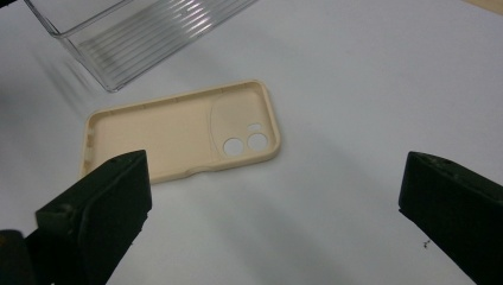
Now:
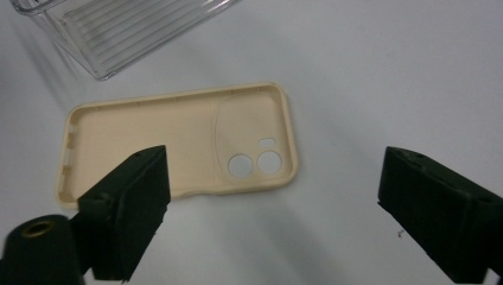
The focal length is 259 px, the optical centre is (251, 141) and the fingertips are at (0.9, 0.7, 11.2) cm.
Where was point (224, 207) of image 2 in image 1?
[221, 180]
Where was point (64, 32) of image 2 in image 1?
[83, 53]
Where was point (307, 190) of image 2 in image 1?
[290, 159]
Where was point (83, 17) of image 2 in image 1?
[95, 45]
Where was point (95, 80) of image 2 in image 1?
[107, 92]
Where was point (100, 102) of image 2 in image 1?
[112, 107]
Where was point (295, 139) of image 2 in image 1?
[277, 121]
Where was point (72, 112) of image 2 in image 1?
[90, 117]
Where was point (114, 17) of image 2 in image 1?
[120, 43]
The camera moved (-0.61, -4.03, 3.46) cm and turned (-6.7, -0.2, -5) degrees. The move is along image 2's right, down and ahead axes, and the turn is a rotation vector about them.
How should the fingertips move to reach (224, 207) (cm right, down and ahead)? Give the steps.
Match in image 1: (221, 180)
Lens distortion: small
With the camera's turn undone = (221, 180) rotated by (6.7, 0.2, 5) degrees = (220, 147)
Parallax in y = 147 - 207 = -60 px
Pixels from centre = 147 - 141 = 6 px
Depth = (focal length · move down - pixels from centre · move ahead) / parallax = (259 · (-4.03) - 6 · 3.46) / (-60) = (-1043.77 - 20.76) / (-60) = -1064.53 / (-60) = 17.7 cm
Right of the camera = (x - centre x) · depth / focal length = (224 - 251) · 17.7 / 259 = -1.8 cm
Down from the camera = (y - centre y) · depth / focal length = (207 - 141) · 17.7 / 259 = 4.5 cm
From the fingertips = (right, down, depth) - fingertips = (-1.8, 4.5, 17.7) - (0.9, 0.7, 11.2) = (-2.7, 3.8, 6.5) cm
Between the fingers? no
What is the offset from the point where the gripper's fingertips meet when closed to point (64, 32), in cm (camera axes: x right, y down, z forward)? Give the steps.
Match in image 1: (83, 53)
Lens distortion: small
With the camera's turn undone = (83, 53) rotated by (6.7, 0.2, 5) degrees = (86, 3)
Parallax in y = 3 - 32 = -29 px
Pixels from centre = 3 - 141 = -138 px
Depth = (focal length · move down - pixels from centre · move ahead) / parallax = (259 · (-4.03) - (-138) · 3.46) / (-29) = (-1043.77 - (-477.48)) / (-29) = -566.29 / (-29) = 19.5 cm
Right of the camera ≈ -14.2 cm
Down from the camera ≈ -8.3 cm
From the fingertips = (right, down, depth) - fingertips = (-14.2, -8.3, 19.5) - (0.9, 0.7, 11.2) = (-15.1, -9.0, 8.3) cm
Between the fingers? no
